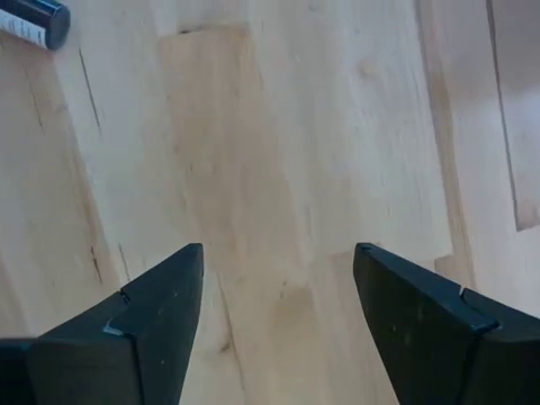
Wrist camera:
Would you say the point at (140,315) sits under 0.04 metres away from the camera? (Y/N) N
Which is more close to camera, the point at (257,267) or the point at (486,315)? It looks like the point at (486,315) is nearer.
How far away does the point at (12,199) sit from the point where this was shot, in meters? 0.155 metres from the camera.
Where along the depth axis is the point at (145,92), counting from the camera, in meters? Around 0.164 metres.
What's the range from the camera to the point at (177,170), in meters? That's 0.171 metres.
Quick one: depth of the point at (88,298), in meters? The point at (88,298) sits about 0.167 metres away.
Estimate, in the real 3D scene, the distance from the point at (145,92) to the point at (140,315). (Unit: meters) Best guess: 0.128 metres.
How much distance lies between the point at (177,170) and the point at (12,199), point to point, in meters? Around 0.073 metres, point to point.
